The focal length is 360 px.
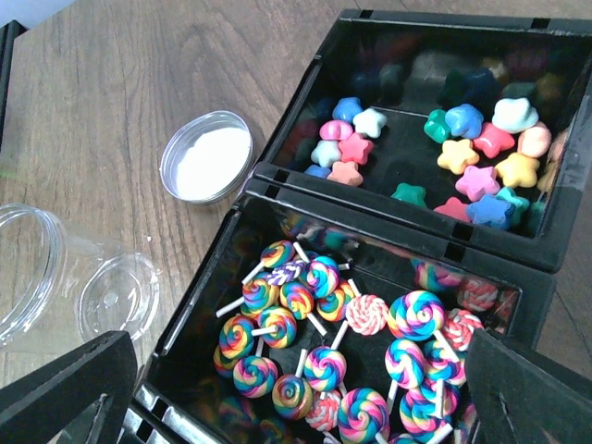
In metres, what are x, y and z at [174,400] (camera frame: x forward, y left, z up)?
(0.170, 0.057, -0.084)

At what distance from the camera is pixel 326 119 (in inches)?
10.64

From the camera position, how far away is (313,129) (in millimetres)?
261

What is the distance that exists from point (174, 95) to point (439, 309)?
0.318 meters

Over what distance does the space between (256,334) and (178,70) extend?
0.969 ft

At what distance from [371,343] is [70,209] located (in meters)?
0.312

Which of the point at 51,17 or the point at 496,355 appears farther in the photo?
the point at 51,17

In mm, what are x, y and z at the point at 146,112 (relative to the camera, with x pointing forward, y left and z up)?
(371, 153, 113)

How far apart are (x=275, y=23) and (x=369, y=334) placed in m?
0.308

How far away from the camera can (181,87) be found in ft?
1.204

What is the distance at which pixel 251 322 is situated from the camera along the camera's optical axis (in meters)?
0.229

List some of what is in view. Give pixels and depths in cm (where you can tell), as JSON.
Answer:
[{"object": "clear jar", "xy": [55, 278]}, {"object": "metal lid", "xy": [205, 168], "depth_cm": 31.0}, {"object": "black tray", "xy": [388, 236], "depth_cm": 15.4}]

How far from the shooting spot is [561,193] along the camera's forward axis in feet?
0.451

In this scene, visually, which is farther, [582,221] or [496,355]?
[582,221]

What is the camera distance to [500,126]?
8.41 inches

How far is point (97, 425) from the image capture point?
80mm

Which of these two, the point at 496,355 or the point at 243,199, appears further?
the point at 243,199

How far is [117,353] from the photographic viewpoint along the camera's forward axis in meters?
0.087
